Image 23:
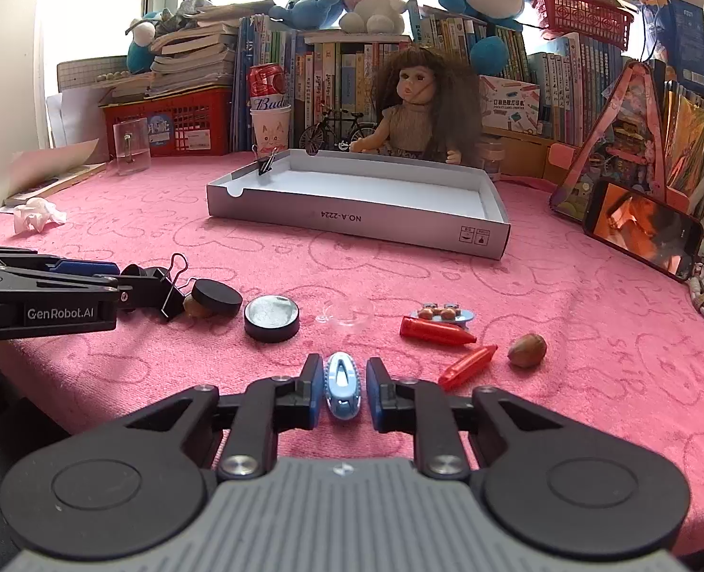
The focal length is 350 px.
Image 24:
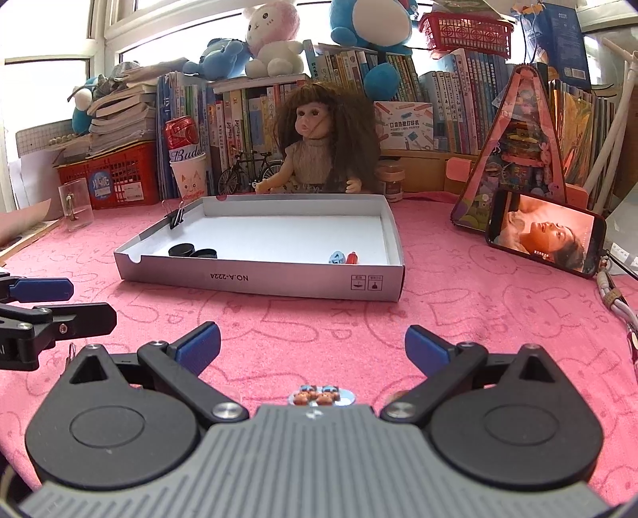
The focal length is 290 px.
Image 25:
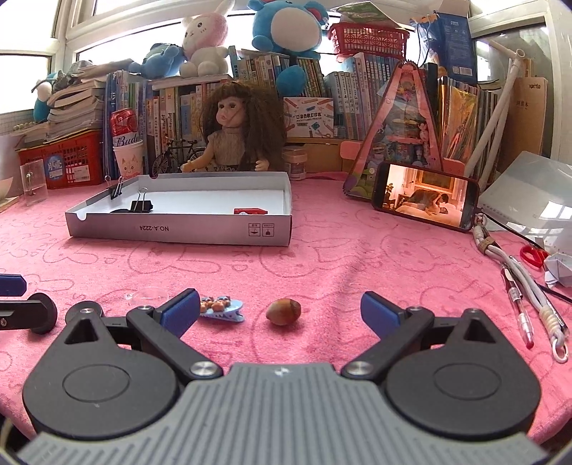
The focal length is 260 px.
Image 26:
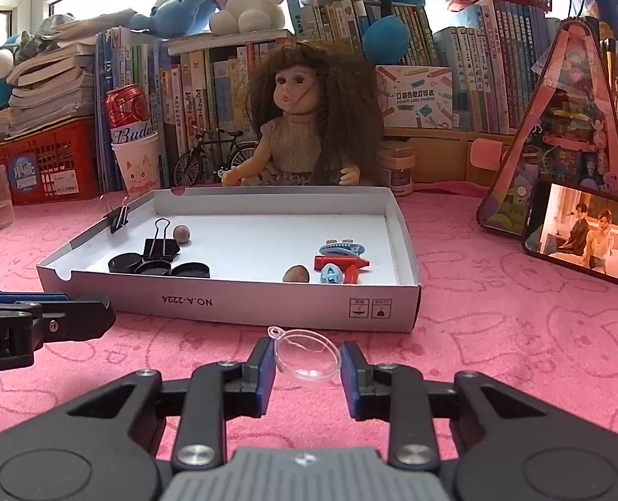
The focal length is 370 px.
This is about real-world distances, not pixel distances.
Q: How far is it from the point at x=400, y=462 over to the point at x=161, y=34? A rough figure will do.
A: approx 72 centimeters
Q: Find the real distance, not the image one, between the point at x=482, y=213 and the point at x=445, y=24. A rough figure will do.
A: Best guess: 40 centimeters.
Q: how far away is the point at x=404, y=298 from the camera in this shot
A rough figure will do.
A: Looks like 23 centimeters.
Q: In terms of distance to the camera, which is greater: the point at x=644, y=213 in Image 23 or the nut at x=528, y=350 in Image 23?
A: The farther one is the point at x=644, y=213 in Image 23.
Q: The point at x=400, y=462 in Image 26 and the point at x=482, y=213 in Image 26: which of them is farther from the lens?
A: The point at x=482, y=213 in Image 26 is farther.
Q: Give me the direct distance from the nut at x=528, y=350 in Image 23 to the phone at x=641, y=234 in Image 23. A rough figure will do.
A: Roughly 32 centimeters.
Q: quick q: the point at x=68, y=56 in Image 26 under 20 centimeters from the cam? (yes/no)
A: no
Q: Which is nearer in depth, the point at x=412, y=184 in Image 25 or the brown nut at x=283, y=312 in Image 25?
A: The brown nut at x=283, y=312 in Image 25.
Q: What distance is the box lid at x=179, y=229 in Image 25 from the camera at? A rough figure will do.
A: Looks like 28 centimeters.
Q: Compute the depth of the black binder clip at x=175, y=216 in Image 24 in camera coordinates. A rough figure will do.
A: That's 40 centimeters.
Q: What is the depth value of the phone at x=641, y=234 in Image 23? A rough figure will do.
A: Its depth is about 33 centimeters.
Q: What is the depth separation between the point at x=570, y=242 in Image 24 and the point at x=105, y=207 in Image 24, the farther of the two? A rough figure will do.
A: Just about 38 centimeters.
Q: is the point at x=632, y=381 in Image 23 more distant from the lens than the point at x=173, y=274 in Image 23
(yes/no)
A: no
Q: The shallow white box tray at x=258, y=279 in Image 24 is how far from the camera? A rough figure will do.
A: I'd estimate 26 centimeters.
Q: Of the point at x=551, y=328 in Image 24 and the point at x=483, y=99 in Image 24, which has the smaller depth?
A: The point at x=551, y=328 in Image 24 is closer.
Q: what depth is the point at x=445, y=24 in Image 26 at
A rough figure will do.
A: Maybe 55 centimeters.
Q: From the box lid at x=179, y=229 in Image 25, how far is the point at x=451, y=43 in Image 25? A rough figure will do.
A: That's roughly 78 centimeters.
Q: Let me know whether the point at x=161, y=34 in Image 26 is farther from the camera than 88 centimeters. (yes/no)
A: no
